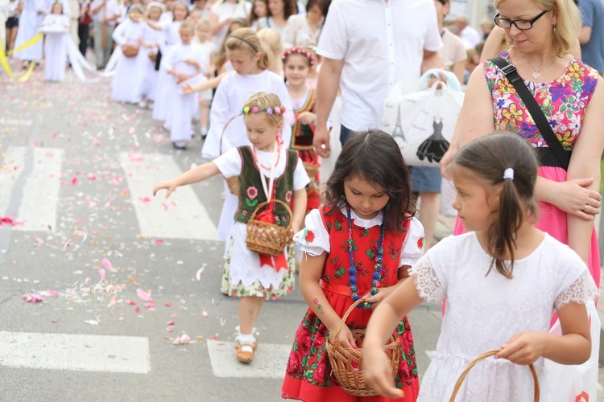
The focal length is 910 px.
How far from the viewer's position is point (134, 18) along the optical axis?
1720 cm

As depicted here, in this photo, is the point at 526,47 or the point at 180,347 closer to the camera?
the point at 526,47

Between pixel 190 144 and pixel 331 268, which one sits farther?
pixel 190 144

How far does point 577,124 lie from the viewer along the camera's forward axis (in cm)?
373

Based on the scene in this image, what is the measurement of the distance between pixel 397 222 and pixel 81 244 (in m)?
4.47

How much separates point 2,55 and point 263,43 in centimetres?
1355

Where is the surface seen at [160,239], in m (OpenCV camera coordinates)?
(-1.24, 0.33, 8.00)

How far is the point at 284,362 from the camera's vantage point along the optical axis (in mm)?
5406

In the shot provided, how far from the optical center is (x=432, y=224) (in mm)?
7148

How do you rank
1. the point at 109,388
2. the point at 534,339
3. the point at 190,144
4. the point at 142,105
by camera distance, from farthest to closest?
the point at 142,105, the point at 190,144, the point at 109,388, the point at 534,339

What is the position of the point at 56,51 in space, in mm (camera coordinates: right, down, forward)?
(-5563, -3389, 20734)

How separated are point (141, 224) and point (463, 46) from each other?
3471 millimetres

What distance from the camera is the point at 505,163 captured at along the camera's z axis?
2.73 meters

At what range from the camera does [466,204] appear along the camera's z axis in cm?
274

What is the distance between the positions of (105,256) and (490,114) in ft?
14.0

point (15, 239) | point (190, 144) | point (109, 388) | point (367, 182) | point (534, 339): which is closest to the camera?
point (534, 339)

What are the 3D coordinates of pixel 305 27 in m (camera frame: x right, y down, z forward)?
(0.04, -2.09, 11.03)

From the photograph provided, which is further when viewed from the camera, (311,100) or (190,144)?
(190,144)

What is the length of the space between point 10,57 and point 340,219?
22.5 metres

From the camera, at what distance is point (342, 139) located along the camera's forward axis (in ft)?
21.0

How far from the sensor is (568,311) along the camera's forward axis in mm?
2820

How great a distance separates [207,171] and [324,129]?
57.3 inches

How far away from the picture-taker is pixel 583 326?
2.81m
